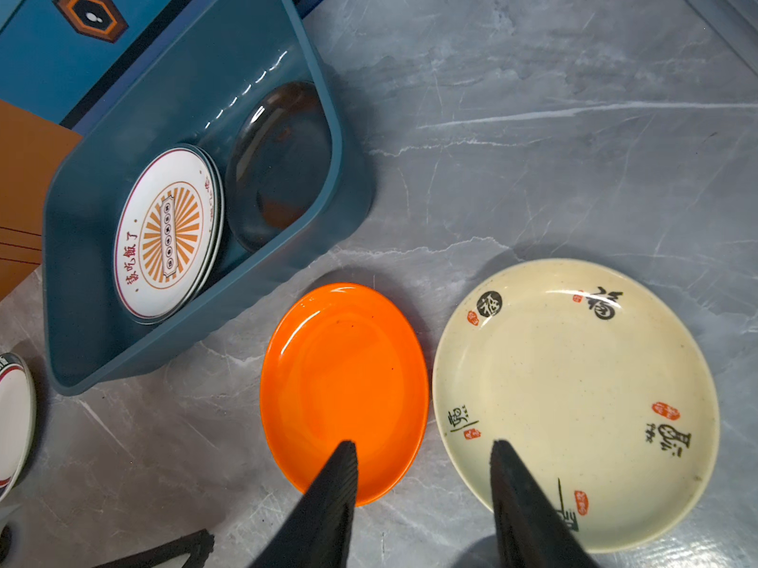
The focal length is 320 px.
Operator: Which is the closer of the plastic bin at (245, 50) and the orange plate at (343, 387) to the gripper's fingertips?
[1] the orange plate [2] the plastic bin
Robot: [1]
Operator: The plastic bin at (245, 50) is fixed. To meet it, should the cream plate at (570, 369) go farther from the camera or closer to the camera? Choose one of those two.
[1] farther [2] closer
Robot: [1]
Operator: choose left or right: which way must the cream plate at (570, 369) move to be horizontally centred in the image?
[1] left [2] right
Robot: [1]
